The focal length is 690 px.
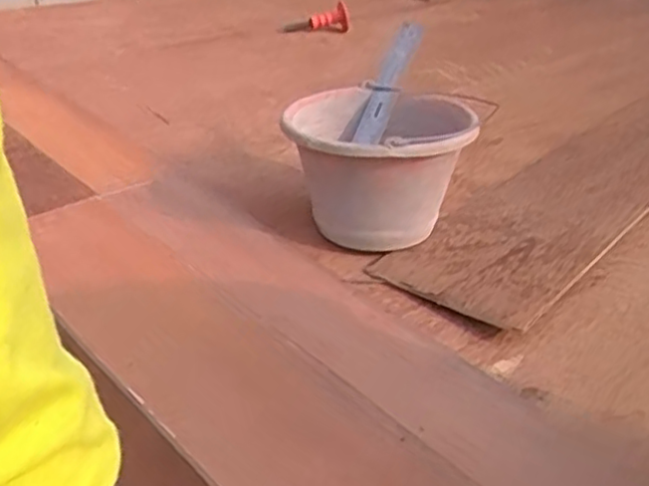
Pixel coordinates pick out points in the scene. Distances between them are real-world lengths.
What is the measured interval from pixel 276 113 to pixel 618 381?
72.6 centimetres

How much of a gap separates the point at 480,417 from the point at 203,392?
0.27 m

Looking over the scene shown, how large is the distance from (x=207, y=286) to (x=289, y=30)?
1027 millimetres

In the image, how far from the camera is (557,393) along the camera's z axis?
2.362ft

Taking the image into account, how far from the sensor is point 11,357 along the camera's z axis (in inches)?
8.14

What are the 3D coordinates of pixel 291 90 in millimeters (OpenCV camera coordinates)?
(-63, -289, 1313)

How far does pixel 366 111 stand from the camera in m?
0.93

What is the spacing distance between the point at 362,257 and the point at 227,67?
2.528 ft

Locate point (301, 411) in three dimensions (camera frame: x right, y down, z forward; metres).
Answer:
(-0.022, 0.158, 0.651)

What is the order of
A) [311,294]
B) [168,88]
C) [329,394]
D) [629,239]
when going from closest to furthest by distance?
[329,394] < [311,294] < [629,239] < [168,88]

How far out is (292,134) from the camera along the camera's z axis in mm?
844

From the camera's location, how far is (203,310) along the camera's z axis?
31.45 inches

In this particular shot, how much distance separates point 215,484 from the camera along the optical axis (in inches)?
23.25

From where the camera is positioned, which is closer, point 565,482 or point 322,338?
point 565,482

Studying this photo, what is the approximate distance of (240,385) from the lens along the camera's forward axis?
68.1 centimetres

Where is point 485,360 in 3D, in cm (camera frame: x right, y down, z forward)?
(17.8, 13.0, 76.9)

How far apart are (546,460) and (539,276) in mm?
277

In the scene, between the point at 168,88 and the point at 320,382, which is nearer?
the point at 320,382

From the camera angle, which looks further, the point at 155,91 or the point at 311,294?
the point at 155,91

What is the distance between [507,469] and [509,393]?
0.12 metres

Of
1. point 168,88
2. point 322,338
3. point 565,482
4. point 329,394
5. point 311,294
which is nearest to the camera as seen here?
point 565,482

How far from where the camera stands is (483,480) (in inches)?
23.34

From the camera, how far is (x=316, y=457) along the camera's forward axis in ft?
2.00
